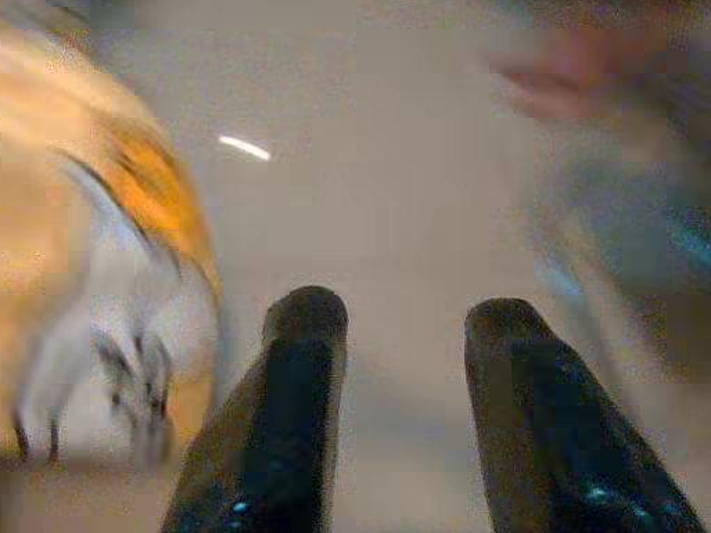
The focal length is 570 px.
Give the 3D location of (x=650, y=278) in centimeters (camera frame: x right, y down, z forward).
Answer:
(45.7, 2.0, 87.2)

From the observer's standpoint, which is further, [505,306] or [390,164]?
[390,164]

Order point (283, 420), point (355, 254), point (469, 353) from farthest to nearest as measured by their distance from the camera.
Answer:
point (355, 254) → point (469, 353) → point (283, 420)

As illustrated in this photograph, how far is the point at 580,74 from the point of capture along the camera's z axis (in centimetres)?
116.2

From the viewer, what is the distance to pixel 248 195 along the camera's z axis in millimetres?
809

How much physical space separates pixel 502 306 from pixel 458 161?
0.823 m

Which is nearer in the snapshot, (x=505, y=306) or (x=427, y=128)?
(x=505, y=306)

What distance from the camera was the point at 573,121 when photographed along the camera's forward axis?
1.044 meters

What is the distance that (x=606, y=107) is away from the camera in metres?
1.112

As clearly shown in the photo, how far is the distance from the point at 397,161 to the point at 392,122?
0.245 feet

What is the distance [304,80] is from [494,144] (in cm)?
32.4

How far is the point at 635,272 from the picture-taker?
2.869 ft

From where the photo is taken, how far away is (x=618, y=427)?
66 mm

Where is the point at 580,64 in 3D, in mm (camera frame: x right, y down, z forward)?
(470, -423, 1185)

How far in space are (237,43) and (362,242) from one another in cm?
38.5

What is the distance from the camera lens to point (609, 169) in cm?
98.5

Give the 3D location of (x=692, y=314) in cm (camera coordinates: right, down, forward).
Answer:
(51.4, 7.4, 85.7)

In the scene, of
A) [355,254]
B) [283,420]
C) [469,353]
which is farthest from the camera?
[355,254]

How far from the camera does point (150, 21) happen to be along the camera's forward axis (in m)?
0.877

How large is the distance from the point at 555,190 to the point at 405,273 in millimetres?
308

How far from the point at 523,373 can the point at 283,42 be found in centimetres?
94.5

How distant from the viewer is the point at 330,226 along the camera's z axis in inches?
32.10
